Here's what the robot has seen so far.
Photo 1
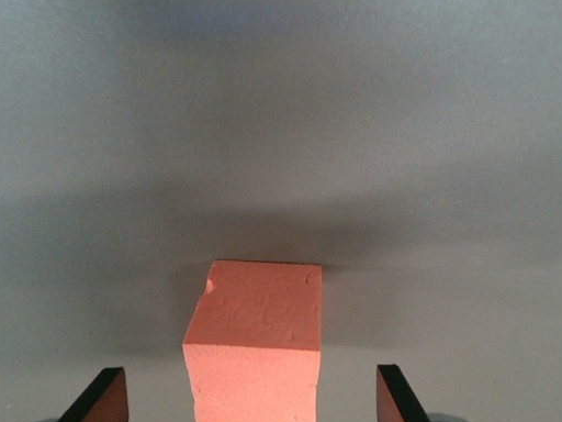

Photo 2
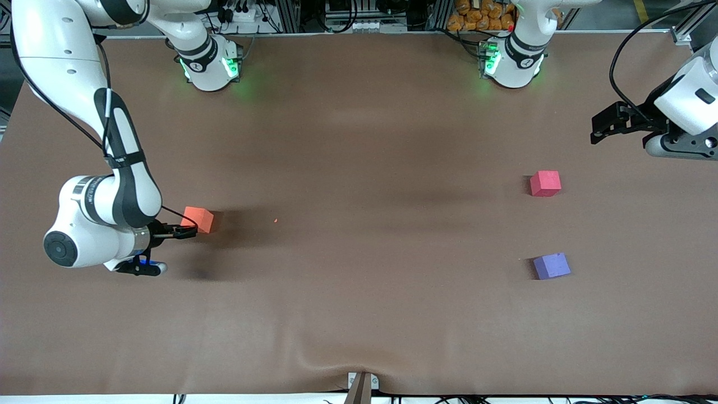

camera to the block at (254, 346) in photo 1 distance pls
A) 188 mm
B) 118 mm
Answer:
A
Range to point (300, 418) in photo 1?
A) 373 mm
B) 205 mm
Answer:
B
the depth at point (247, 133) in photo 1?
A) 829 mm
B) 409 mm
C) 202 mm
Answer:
C
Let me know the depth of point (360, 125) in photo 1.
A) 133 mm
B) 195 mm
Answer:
B
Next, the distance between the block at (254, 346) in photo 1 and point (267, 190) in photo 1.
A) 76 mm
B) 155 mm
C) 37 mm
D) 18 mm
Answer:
A
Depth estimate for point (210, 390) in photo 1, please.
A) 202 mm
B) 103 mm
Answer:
A
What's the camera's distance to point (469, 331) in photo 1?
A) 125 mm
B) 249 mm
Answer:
B
